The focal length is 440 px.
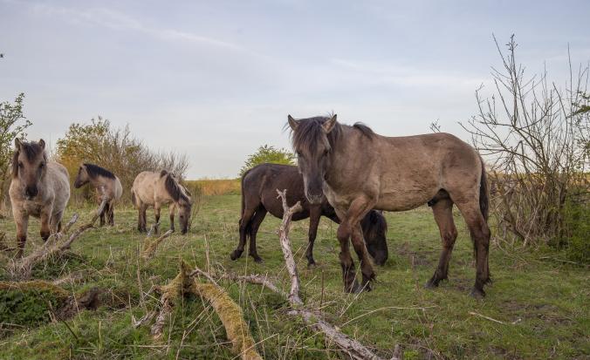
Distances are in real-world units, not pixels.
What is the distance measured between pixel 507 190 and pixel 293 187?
4428 millimetres

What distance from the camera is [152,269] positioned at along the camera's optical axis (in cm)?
588

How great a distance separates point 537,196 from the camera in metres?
8.80

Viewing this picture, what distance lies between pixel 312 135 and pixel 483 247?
2956 millimetres

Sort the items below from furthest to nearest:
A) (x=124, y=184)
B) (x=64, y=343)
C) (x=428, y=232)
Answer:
(x=124, y=184)
(x=428, y=232)
(x=64, y=343)

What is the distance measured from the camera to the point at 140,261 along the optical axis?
5.91 metres

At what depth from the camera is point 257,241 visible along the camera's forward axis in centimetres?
1093

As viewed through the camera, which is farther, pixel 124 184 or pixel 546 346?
pixel 124 184

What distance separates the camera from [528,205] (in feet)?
29.5

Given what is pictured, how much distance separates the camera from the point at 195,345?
3.20 metres

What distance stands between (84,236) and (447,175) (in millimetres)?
8874

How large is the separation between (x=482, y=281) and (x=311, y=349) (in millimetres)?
3746

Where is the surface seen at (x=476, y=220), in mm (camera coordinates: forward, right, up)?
(6254, 2572, -570)

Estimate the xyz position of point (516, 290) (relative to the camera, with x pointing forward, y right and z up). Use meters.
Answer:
(6.36, 3.19, -1.60)

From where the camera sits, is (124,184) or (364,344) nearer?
(364,344)

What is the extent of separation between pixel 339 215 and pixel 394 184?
2.89 ft

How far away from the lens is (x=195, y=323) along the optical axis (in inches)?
137

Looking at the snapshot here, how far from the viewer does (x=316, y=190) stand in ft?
17.6

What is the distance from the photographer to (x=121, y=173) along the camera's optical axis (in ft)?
82.3

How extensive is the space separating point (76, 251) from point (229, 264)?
266cm

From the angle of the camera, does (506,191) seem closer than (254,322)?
No

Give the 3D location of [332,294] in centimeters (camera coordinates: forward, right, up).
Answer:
(461, 40, -120)

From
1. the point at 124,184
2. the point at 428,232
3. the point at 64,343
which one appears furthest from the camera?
the point at 124,184
